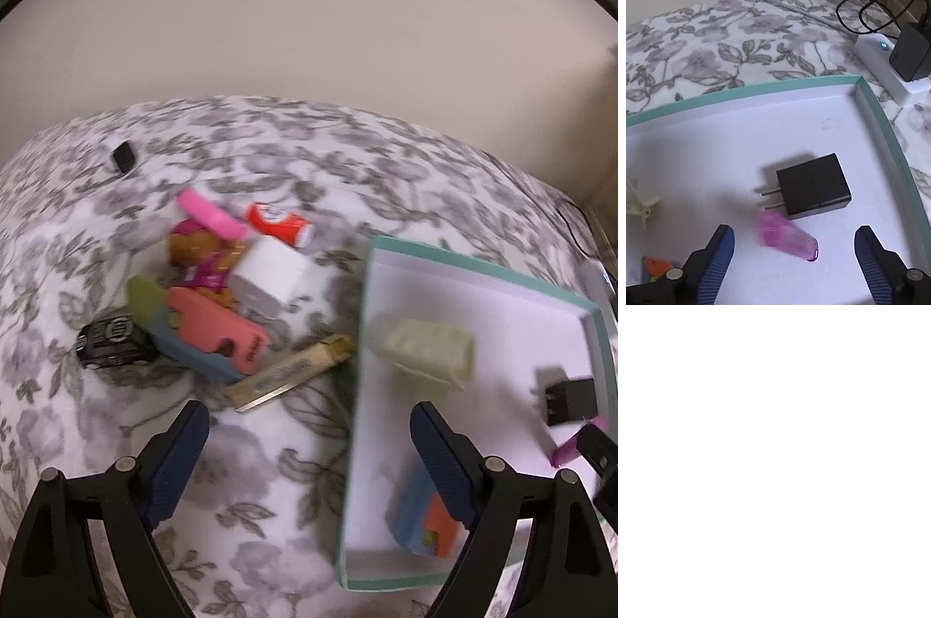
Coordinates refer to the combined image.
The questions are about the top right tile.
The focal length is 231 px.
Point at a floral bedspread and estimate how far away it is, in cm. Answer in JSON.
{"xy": [713, 42], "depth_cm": 29.1}
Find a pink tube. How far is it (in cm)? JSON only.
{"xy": [788, 235], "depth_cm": 18.0}
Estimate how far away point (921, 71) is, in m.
0.219
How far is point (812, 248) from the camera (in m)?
0.181
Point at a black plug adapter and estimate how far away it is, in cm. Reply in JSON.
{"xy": [814, 185], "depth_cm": 17.6}
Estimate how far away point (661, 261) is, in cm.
15.2
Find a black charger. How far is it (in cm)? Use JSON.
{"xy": [907, 61], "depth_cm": 21.8}
